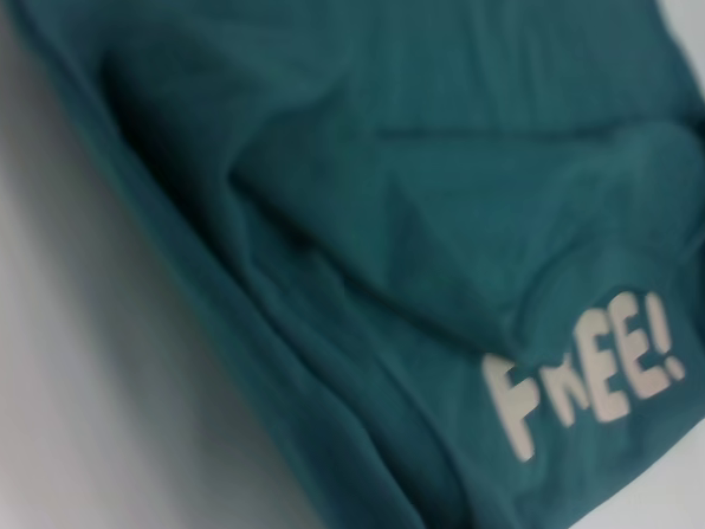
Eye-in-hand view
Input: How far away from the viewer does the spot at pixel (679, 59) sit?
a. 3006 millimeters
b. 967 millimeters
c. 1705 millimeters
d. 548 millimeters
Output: d
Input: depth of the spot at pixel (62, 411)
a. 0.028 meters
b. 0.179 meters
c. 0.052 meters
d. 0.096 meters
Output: b
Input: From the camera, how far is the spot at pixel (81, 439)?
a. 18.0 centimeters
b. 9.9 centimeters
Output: a
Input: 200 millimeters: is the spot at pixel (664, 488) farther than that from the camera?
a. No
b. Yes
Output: b
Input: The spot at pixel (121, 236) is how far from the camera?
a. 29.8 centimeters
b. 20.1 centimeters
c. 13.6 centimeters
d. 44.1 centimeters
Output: b
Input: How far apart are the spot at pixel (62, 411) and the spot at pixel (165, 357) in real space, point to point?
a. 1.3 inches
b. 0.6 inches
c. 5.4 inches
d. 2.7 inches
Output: a
